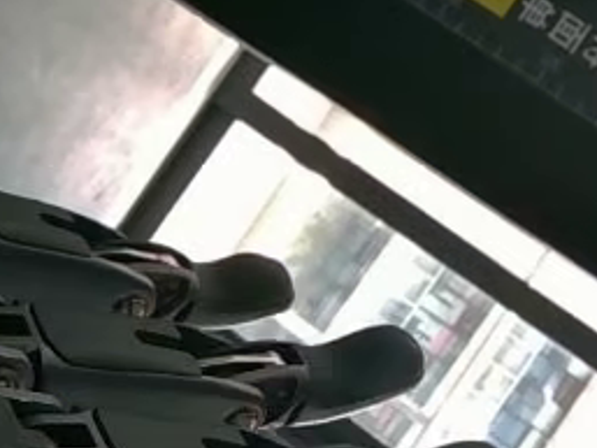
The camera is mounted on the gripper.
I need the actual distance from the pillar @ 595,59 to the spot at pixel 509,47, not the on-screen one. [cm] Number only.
3.3
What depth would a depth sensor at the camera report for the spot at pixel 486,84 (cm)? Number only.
39.1
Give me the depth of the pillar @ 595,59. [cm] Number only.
38.3
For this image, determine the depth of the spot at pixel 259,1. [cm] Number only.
41.5
